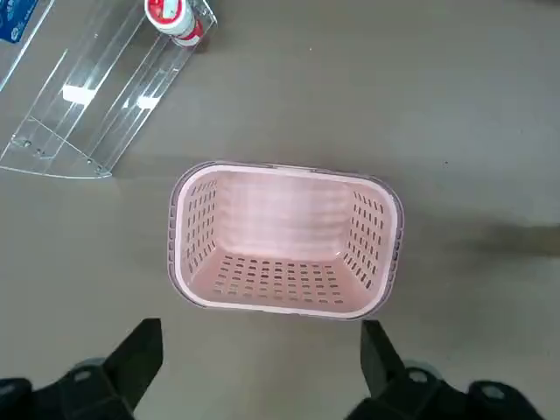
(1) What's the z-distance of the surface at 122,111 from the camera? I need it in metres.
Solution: 0.564 m
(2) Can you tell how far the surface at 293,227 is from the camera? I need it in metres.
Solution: 0.609 m
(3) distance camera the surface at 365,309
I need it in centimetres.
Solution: 46.1 cm
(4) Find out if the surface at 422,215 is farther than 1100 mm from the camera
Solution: no
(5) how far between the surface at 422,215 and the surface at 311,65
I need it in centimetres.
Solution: 32.7 cm
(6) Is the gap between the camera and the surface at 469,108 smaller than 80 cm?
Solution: yes
